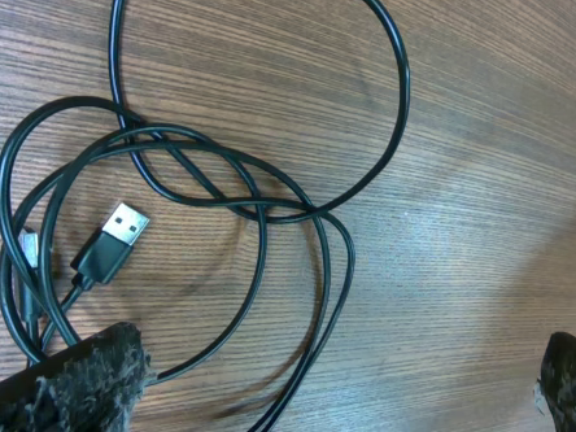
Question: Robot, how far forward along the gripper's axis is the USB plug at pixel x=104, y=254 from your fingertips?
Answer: 0.060 m along the approach axis.

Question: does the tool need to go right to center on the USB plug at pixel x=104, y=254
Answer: no

